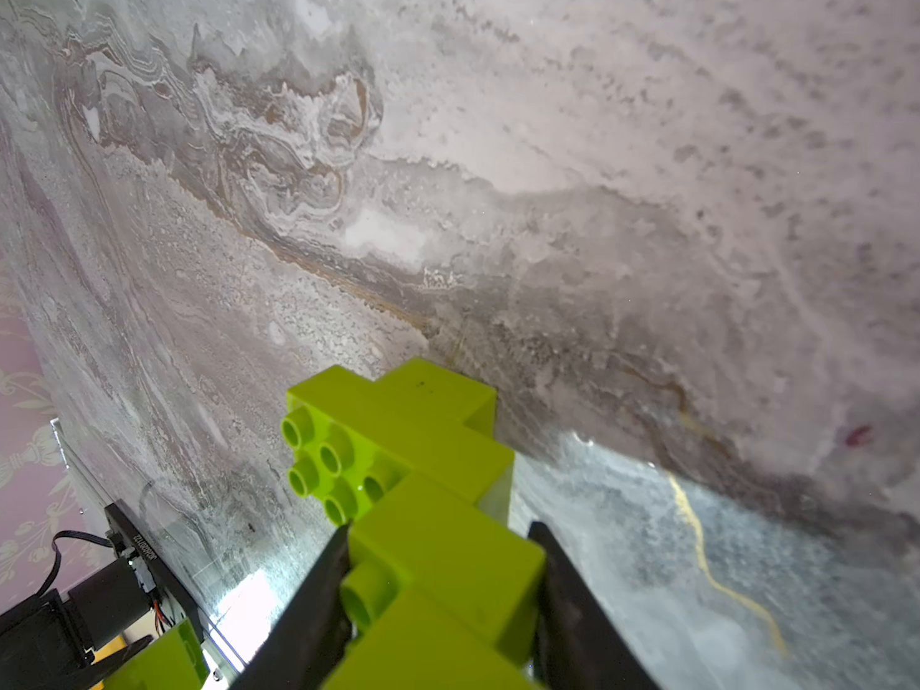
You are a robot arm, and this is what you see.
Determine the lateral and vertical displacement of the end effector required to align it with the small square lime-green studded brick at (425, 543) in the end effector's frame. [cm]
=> left by 0.3 centimetres and up by 1.8 centimetres
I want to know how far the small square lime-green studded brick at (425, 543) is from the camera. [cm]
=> 7.7 centimetres
